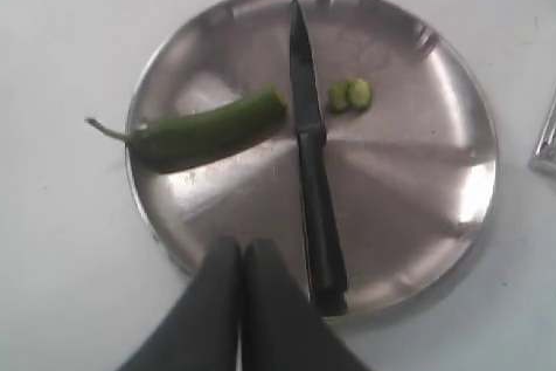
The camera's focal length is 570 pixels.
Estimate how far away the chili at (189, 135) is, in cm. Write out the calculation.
Actual size ≈ 12.0 cm
Endpoints: (126, 146), (286, 119)
Apparent size = √((286 - 126)² + (146 - 119)²) = 162 px
Depth = focal length · actual size / apparent size = 570 · 12.0 / 162 = 42.2 cm
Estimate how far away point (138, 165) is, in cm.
42.2
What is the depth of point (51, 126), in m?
0.458
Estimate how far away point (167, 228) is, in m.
0.399
